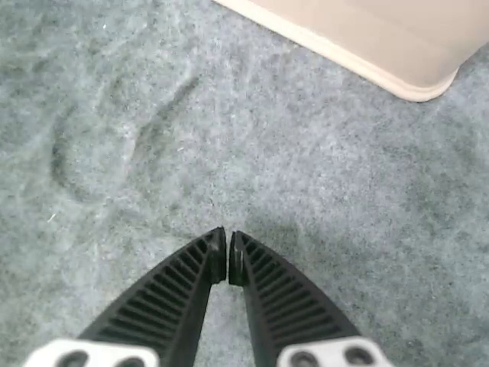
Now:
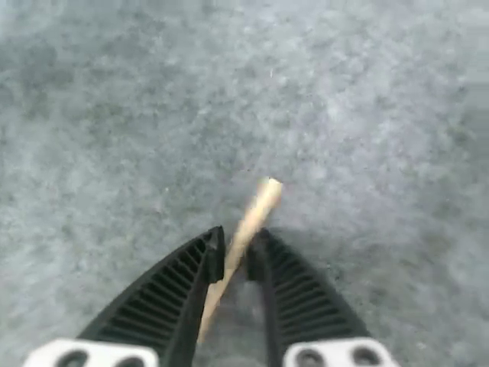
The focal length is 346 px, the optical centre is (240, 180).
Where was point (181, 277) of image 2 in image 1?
on the gripper
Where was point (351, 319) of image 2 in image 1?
on the gripper
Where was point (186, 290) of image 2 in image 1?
on the gripper
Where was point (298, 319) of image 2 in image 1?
on the gripper
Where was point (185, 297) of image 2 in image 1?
on the gripper
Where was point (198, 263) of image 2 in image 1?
on the gripper
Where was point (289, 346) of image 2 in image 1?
on the gripper
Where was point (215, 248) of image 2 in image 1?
on the gripper
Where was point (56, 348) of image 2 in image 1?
on the gripper
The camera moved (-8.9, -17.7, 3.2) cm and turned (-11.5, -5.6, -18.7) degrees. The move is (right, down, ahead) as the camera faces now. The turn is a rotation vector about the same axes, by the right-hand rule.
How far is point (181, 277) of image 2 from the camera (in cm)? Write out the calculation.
Match in image 1: it moves with the camera, so can't triangulate
Depth by eye ≈ 10.2 cm
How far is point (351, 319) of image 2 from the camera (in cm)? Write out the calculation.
Match in image 1: it moves with the camera, so can't triangulate
Depth by eye ≈ 8.6 cm
